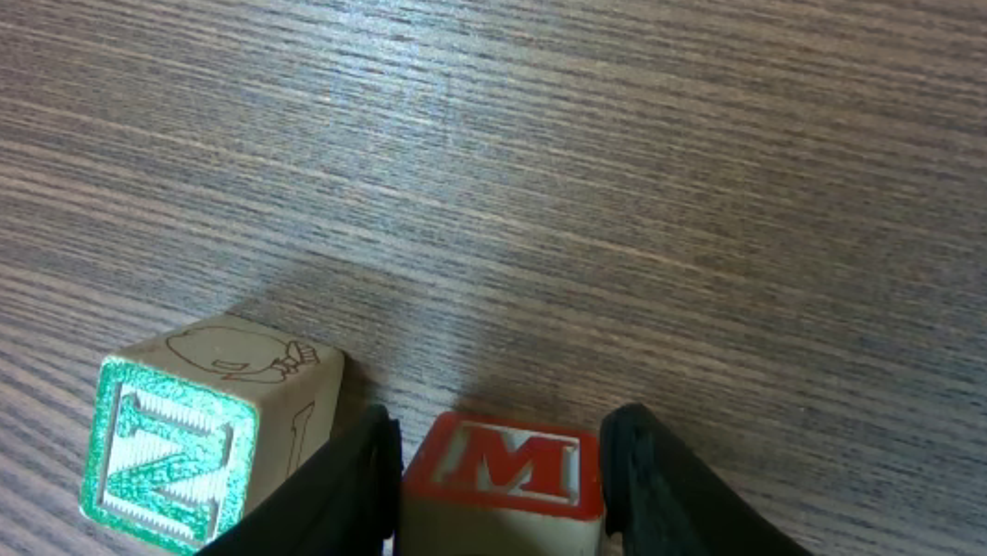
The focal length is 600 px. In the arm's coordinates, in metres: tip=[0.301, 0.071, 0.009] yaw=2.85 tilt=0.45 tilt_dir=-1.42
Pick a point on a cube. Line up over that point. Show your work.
Cube: pixel (217, 395)
Spot straight below the gripper: (502, 436)
Gap right in the picture: about -0.044 m
Gap up in the picture: about 0.007 m
Picture right, in the arm's axes = (cos(yaw), sin(yaw)) = (cos(2.85), sin(2.85)) = (-0.958, 0.287)
Picture up, in the arm's axes = (-sin(yaw), cos(yaw)) = (-0.287, -0.958)
Move = gap right * picture right + gap up * picture up = -0.044 * (-0.958, 0.287) + 0.007 * (-0.287, -0.958) = (0.040, -0.019) m
New position = tip + move = (0.301, 0.071) + (0.040, -0.019) = (0.341, 0.052) m
Distance to move = sqrt(0.040^2 + (-0.019)^2) = 0.044 m
Lined up already (within 0.02 m)? 0.044 >= 0.02, so no
